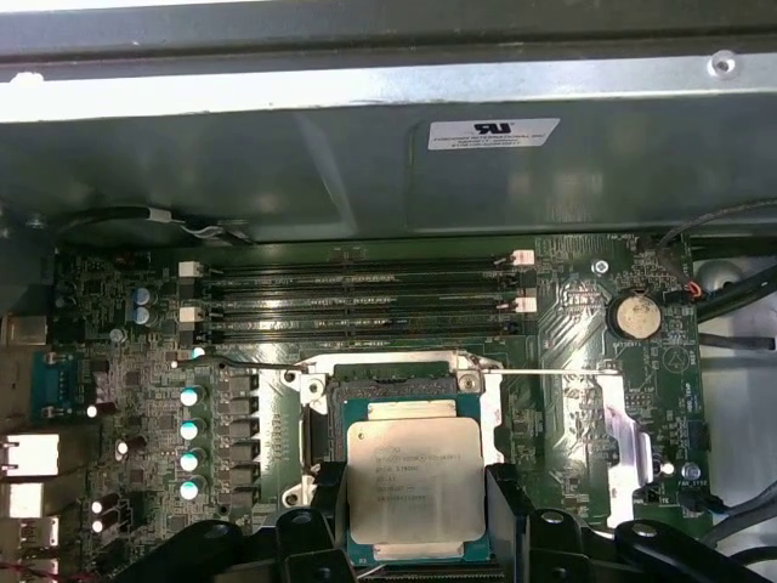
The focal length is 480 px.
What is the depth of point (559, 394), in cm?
22.2
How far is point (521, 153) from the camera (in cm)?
13.3
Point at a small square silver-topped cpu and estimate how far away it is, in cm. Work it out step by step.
Pixel: (414, 468)
Edges: (413, 419), (417, 541)
Size in pixels = sqrt((417 - 413)^2 + (541 - 419)^2) = 122 px
Real size: about 3.8 cm
Distance from the camera = focal length * real size / size in pixels = 480 * 3.8 / 122 = 15.0 cm
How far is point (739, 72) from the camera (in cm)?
7.9
